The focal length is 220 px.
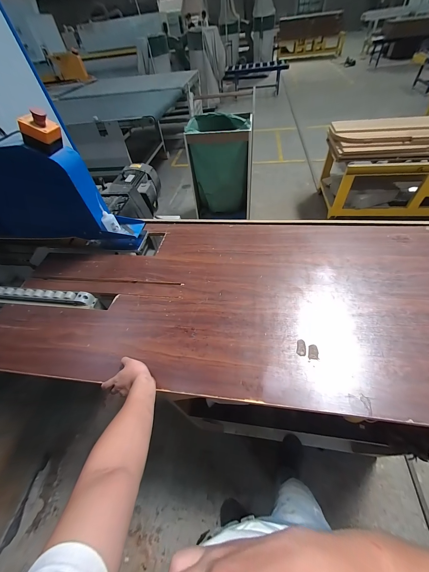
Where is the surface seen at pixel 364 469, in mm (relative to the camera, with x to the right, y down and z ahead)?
(721, 878, 1061)

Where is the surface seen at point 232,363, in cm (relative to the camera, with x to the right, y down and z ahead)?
(4.7, 20.7, 58.9)

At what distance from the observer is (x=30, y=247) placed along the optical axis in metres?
1.10

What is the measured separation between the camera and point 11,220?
998mm

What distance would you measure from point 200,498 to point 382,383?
108.6 cm

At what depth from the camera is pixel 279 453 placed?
1145 mm

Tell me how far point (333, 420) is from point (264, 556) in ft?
2.81

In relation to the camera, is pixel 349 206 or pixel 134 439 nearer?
pixel 134 439

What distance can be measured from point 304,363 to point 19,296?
0.98 metres

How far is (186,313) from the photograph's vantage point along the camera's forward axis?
0.70 m

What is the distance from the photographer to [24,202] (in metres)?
1.02

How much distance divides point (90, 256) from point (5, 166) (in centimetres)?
50.5

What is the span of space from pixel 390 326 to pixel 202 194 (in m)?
1.96

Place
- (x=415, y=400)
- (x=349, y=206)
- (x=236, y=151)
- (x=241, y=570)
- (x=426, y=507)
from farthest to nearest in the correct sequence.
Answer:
(x=349, y=206) > (x=236, y=151) > (x=426, y=507) > (x=415, y=400) > (x=241, y=570)

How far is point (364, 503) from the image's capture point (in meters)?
1.00

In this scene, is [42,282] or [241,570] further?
[42,282]

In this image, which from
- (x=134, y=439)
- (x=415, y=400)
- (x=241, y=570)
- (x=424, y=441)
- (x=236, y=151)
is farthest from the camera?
(x=236, y=151)

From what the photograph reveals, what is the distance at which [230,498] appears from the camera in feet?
3.39

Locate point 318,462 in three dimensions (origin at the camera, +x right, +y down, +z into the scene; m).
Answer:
(0.505, 0.860, 1.078)

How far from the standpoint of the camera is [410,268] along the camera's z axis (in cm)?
72.5

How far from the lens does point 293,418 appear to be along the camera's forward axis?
33.64 inches

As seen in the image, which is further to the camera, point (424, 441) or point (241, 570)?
point (424, 441)

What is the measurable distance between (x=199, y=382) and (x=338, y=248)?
68.0cm
